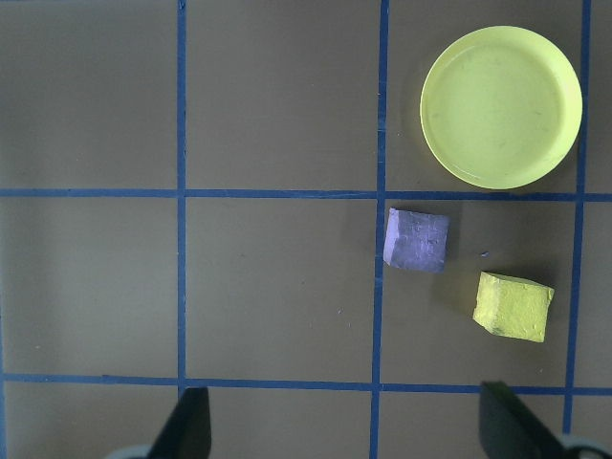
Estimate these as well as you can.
Would someone be mistaken to describe the purple block at (415, 241) as smaller than the plate at (502, 98)?
no
To describe the purple block at (415, 241) compared to the plate at (502, 98) in real life, which word is inaccurate, bigger or smaller?
bigger
